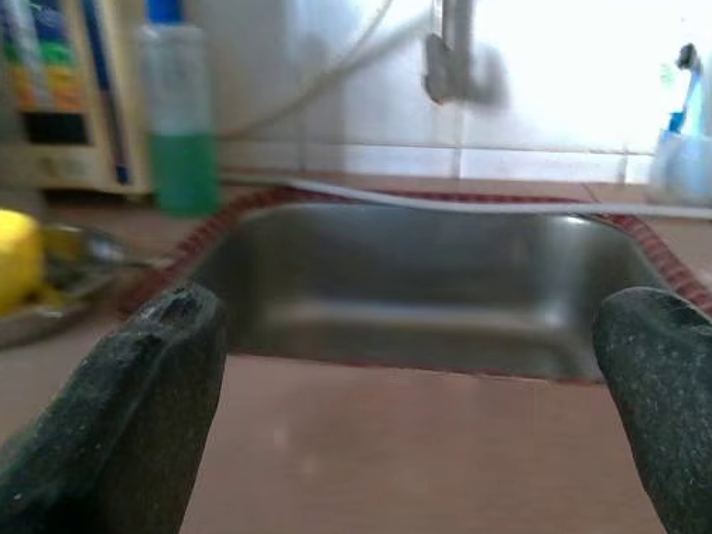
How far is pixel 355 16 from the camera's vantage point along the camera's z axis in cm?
62.0

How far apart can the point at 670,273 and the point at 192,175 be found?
1.385 ft

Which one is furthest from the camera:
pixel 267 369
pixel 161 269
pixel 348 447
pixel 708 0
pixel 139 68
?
pixel 708 0

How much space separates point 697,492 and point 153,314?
7.8 cm

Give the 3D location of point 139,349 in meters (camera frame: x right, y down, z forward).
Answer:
(-0.028, 0.011, 0.072)

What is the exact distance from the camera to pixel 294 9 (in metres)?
0.625

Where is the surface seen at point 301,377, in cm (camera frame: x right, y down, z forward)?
(-3.0, 6.1, 31.0)

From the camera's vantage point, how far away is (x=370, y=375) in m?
0.312

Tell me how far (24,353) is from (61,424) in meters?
0.318

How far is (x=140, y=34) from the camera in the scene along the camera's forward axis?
1.582 feet

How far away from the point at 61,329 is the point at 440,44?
436 millimetres

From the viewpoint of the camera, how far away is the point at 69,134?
0.527m

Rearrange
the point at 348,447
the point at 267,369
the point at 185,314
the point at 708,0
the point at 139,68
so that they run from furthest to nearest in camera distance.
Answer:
the point at 708,0
the point at 139,68
the point at 267,369
the point at 348,447
the point at 185,314

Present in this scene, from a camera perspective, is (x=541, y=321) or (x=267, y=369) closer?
(x=267, y=369)

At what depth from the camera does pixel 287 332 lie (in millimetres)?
627

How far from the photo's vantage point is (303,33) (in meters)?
0.633

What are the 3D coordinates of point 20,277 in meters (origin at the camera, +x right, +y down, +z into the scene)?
(-0.199, 0.006, 0.335)

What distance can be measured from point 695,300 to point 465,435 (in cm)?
24.0

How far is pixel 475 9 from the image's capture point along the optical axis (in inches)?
23.67

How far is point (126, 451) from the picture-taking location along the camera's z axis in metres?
0.062

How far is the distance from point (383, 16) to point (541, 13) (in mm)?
169

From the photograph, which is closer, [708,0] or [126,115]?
[126,115]

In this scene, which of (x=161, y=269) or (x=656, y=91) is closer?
(x=161, y=269)
